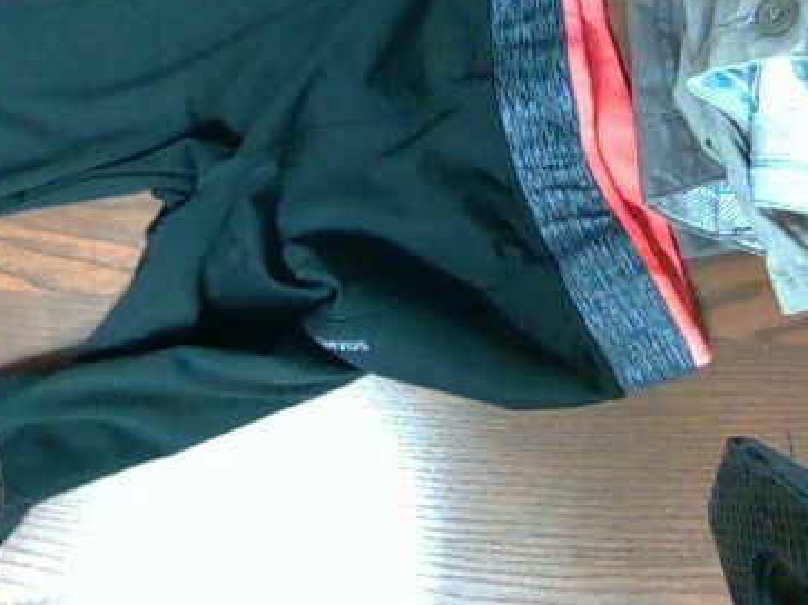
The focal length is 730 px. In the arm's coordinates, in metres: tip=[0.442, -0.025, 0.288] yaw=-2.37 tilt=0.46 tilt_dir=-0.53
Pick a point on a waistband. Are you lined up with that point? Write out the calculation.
Waistband: at (575, 141)
Where the gripper would land: (430, 299)
Error right in the image: about 0.075 m
Error up in the image: about 0.082 m
Image right, in the arm's axes = (cos(yaw), sin(yaw)) = (cos(-2.37), sin(-2.37)) = (-0.717, -0.697)
Image up, in the arm's axes = (-sin(yaw), cos(yaw)) = (0.697, -0.717)
Move = error right * image right + error up * image up = 0.075 * (-0.717, -0.697) + 0.082 * (0.697, -0.717) = (0.003, -0.111) m
Goal = tip + move = (0.442, -0.025) + (0.003, -0.111) = (0.445, -0.136) m
Distance to move = sqrt(0.003^2 + (-0.111)^2) = 0.111 m
Lined up (within 0.02 m)? 0.111 >= 0.02, so no
